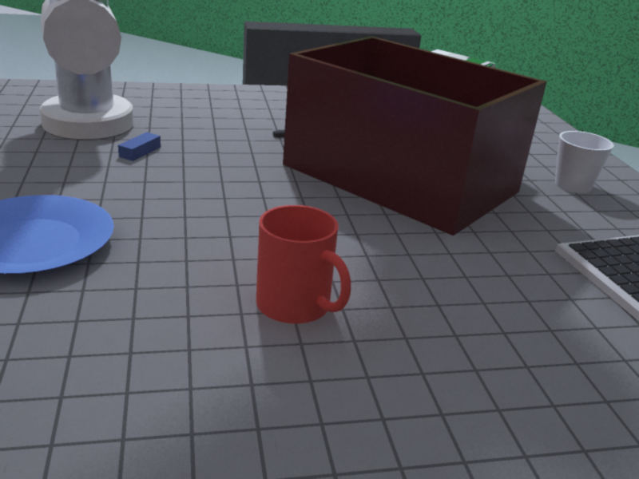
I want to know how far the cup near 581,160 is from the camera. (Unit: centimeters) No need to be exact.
99
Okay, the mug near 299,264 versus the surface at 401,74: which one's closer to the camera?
mug near 299,264
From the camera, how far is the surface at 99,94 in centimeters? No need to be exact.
105
